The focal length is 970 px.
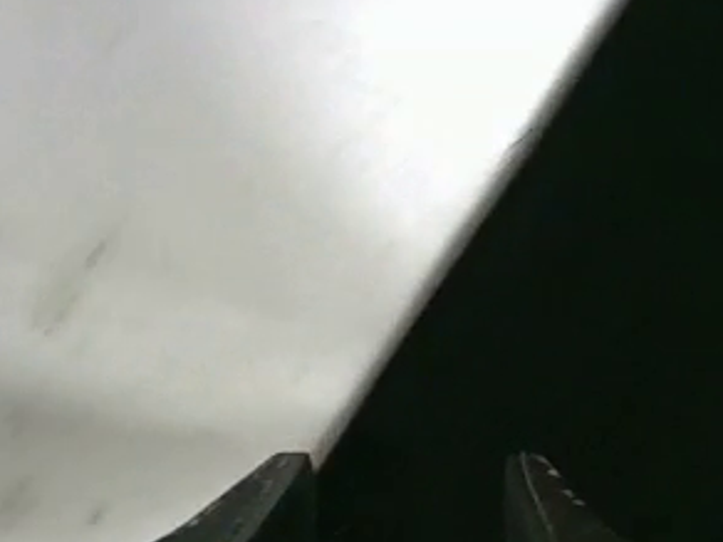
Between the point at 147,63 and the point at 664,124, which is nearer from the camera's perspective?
the point at 147,63

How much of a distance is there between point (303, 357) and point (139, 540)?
0.043 m

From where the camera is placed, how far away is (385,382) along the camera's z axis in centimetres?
17.5

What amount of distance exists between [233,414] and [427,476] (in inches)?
1.52

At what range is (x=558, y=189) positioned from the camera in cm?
17.8

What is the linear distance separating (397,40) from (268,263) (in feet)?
0.142

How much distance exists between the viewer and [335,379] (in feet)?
0.569

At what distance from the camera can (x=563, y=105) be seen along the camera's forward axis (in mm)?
176

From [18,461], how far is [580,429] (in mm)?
103

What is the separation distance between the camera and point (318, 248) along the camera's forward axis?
0.169 m

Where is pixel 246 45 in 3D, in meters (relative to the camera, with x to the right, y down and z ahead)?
(-0.018, -0.036, 0.162)

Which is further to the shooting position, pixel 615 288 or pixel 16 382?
pixel 615 288

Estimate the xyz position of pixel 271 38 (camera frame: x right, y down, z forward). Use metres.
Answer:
(-0.014, -0.037, 0.162)

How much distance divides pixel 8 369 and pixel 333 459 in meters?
0.057

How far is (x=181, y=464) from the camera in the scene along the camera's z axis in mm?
169

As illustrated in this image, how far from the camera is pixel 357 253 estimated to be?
0.561ft

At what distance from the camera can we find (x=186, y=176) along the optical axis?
0.533 ft

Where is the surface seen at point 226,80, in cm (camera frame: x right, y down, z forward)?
(-2.1, -3.0, 16.2)

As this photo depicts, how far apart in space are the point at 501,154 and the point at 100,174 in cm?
6.8

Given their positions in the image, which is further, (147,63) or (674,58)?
(674,58)

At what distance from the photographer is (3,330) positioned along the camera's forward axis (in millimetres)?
159
